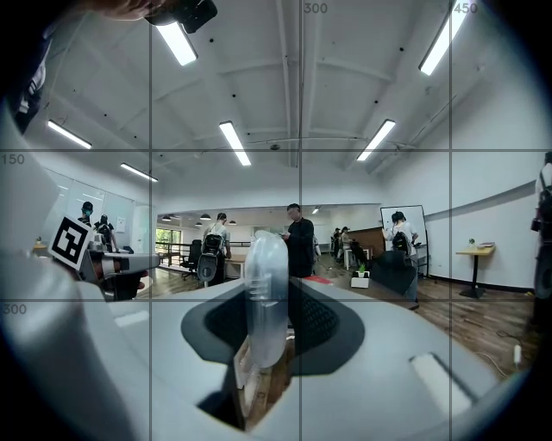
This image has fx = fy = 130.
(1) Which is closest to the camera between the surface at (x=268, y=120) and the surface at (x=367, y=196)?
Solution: I'd say the surface at (x=268, y=120).
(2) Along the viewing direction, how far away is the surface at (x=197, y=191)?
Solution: Depth: 4.04 meters.
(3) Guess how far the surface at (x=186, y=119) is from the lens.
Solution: I'd say 2.09 meters.
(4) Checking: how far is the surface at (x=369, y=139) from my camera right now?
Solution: It's 2.06 meters away.
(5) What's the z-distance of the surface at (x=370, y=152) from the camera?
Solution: Approximately 2.14 meters.
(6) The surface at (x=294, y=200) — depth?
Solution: Somewhere near 3.70 meters.
